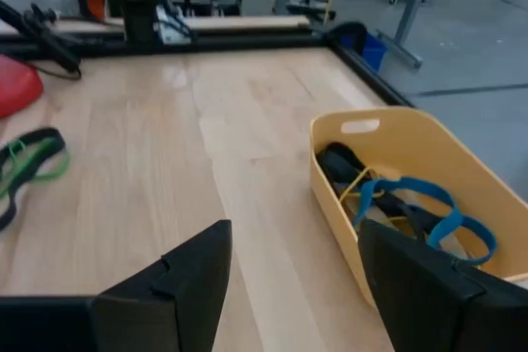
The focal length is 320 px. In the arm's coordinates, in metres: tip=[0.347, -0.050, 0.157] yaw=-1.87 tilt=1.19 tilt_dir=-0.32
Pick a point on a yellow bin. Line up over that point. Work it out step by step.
Yellow bin: pixel (402, 143)
Spot straight below the gripper: below the picture
Error right in the picture ≈ 0.154 m
Error up in the picture ≈ 0.227 m
Picture right, in the arm's axes = (cos(yaw), sin(yaw)) = (cos(-1.87), sin(-1.87)) = (-0.295, -0.956)
Picture up, in the arm's axes = (-sin(yaw), cos(yaw)) = (0.956, -0.295)
Move = error right · picture right + error up · picture up = 0.154 · (-0.295, -0.956) + 0.227 · (0.956, -0.295) = (0.172, -0.214) m
Goal = tip + move = (0.347, -0.050) + (0.172, -0.214) = (0.519, -0.264) m
Length of the move = √(0.172² + (-0.214)²) = 0.275 m
Already lined up (within 0.02 m)? 0.275 ≥ 0.02, so no
